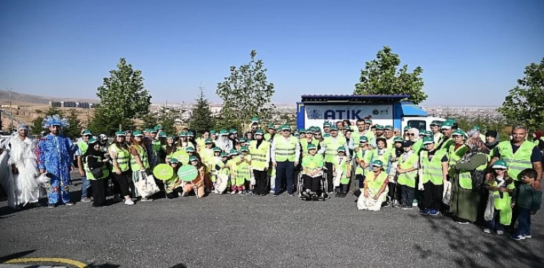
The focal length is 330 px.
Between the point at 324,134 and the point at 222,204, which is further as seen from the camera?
the point at 324,134

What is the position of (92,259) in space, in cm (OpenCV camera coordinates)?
(-249, 174, 462)

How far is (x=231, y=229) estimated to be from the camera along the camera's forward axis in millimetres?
5770

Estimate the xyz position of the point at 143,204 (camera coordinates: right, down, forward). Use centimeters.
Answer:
(-295, 162, 767)

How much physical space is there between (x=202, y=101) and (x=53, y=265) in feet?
59.9

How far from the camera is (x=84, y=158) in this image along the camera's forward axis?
7336 millimetres

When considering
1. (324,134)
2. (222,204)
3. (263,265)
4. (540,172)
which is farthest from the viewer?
(324,134)

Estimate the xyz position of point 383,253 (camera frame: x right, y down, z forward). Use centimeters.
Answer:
(159, 171, 474)

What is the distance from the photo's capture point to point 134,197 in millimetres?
7953

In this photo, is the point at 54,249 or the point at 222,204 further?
the point at 222,204

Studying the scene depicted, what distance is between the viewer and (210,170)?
8.92 metres

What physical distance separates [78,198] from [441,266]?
8.12 m

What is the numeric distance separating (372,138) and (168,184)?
551cm

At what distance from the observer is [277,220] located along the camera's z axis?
6.31m

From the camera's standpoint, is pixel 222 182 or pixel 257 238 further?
pixel 222 182

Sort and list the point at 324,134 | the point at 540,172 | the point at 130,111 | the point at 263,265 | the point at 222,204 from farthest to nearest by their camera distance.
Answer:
1. the point at 130,111
2. the point at 324,134
3. the point at 222,204
4. the point at 540,172
5. the point at 263,265

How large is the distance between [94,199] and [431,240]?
22.4ft

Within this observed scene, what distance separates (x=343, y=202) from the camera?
25.3 feet

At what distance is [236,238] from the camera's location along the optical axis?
538 cm

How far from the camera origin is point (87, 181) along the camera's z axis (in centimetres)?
806

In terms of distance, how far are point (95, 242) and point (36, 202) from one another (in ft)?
12.3

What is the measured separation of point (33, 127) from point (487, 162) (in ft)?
97.8

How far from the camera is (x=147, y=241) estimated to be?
5270mm
